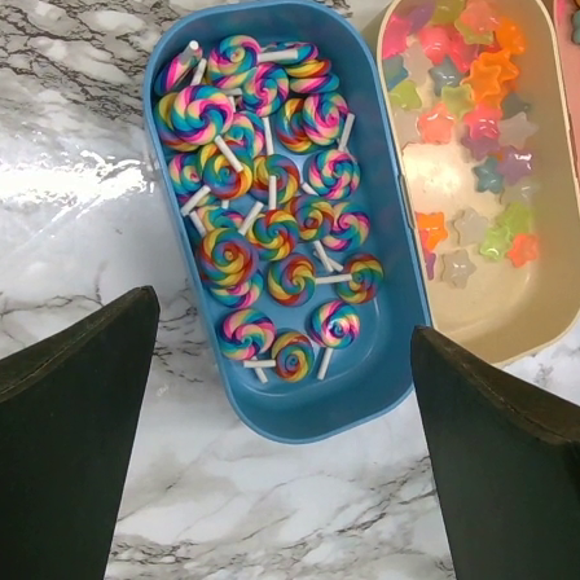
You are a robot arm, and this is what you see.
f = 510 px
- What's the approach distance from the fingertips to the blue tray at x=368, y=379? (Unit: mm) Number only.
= 47
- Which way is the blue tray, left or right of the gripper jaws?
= right
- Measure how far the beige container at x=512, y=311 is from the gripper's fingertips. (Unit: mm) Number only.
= 200
